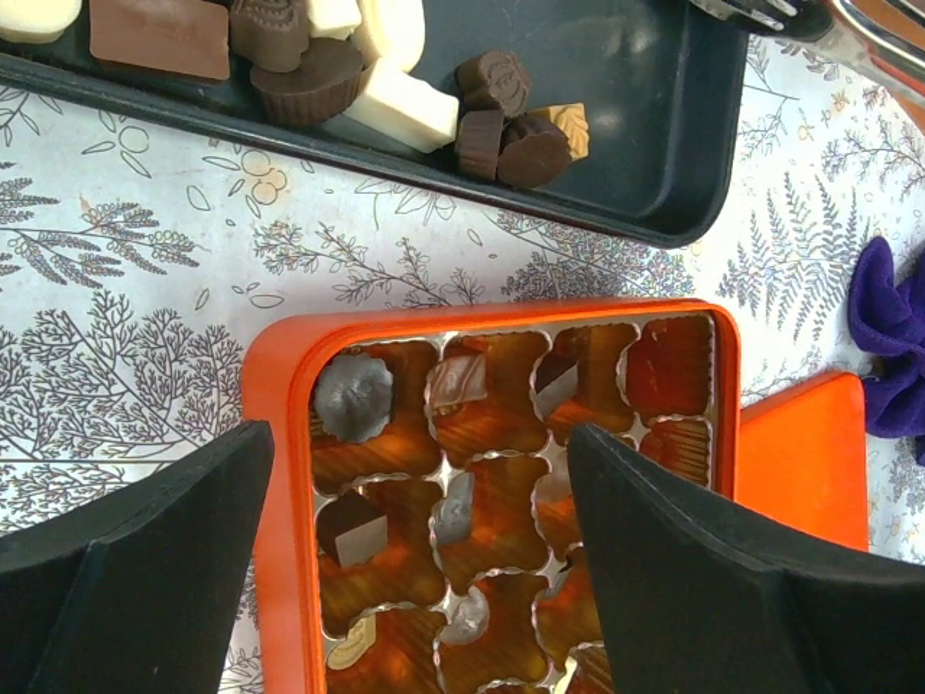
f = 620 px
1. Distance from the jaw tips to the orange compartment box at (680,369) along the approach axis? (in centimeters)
7.9 cm.
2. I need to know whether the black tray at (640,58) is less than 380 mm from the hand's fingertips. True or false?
True.
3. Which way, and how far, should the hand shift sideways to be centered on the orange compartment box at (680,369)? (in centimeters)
10.6 cm right.
